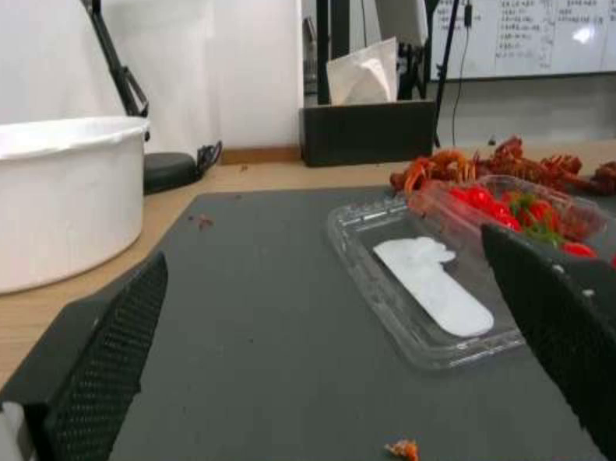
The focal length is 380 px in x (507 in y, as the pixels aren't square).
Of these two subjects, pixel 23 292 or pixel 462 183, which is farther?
pixel 462 183

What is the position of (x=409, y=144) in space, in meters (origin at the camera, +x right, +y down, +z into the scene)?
(0.174, -0.112, 0.665)

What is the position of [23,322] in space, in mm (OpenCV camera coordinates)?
(-209, 51, 268)

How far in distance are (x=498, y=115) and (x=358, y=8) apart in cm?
119.9

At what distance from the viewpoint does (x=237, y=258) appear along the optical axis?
34.4 cm

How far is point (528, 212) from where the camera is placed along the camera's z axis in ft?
1.097

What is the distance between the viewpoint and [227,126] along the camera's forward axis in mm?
696

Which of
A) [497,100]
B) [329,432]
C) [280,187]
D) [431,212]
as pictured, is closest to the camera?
[329,432]

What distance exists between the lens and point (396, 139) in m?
0.660

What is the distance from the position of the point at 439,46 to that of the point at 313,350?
249.6 centimetres

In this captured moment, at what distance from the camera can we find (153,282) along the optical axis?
10.9 cm

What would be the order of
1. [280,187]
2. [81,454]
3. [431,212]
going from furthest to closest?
[280,187] > [431,212] > [81,454]

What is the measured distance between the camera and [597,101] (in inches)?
109.14

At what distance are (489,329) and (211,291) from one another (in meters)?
0.195

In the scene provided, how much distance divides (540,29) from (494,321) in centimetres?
274.3

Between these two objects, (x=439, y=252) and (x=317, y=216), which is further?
(x=317, y=216)

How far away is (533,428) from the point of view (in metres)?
0.178

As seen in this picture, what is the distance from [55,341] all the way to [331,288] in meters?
0.226

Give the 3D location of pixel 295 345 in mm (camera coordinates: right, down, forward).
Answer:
(-8, 53, 235)

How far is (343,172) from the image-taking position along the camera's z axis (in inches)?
24.45

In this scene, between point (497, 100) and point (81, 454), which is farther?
point (497, 100)

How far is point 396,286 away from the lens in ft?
0.946

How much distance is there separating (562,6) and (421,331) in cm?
285.5
